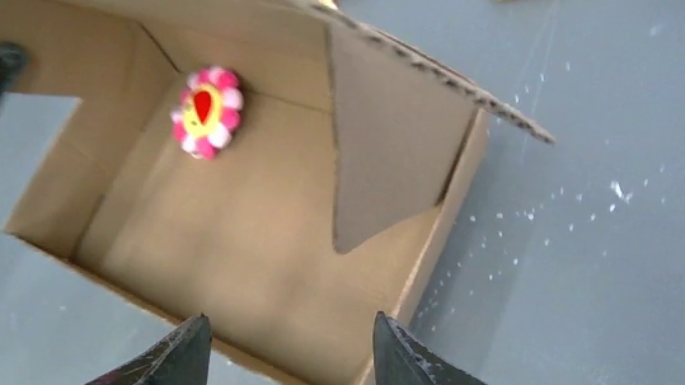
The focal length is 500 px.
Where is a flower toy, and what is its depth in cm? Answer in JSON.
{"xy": [206, 120], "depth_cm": 36.0}
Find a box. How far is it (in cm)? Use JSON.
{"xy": [313, 228], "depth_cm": 34.0}
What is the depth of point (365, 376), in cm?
24.9
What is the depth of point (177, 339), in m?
0.119
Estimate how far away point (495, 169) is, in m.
0.310
